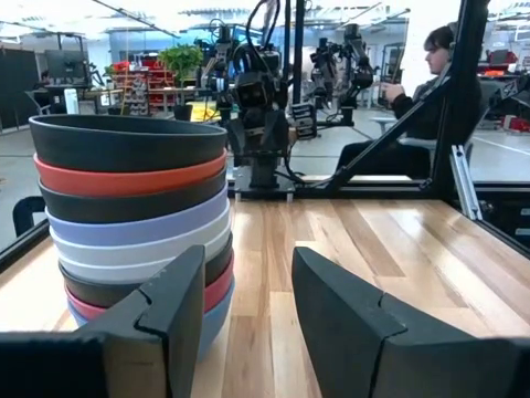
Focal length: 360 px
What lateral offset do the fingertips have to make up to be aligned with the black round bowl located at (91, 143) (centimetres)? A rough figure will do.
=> Left by 9 centimetres.
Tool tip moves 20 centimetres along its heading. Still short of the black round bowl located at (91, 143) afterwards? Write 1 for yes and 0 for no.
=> 0
